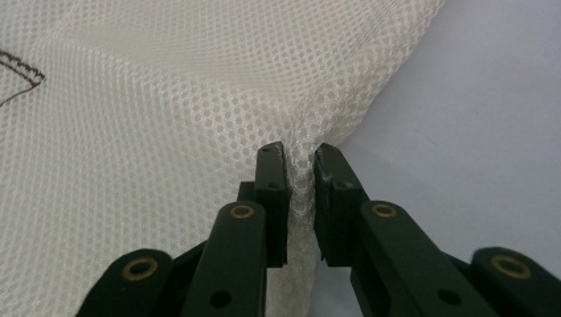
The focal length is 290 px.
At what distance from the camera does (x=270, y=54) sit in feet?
0.443

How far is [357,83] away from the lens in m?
0.103

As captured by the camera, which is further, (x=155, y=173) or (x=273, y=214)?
(x=155, y=173)

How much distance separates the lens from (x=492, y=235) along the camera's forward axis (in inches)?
4.13

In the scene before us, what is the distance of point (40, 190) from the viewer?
0.458 feet

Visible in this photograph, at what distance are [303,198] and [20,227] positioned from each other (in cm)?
13.1

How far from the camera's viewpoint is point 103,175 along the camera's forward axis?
12.8cm

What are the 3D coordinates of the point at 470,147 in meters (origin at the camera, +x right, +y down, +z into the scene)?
(0.079, -0.005, 0.118)

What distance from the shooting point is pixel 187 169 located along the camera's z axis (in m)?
0.112

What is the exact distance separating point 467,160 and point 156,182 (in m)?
0.126

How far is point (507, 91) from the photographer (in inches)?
4.93

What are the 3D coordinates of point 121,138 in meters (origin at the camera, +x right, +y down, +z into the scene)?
(-0.072, -0.010, 0.131)

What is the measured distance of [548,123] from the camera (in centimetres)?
11.7

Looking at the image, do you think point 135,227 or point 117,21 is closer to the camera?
point 135,227

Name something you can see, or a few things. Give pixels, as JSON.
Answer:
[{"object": "mesh", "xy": [199, 132]}]

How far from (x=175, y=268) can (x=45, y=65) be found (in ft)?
0.597

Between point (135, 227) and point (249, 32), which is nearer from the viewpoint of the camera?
point (135, 227)

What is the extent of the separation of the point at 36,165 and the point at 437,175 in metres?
0.192
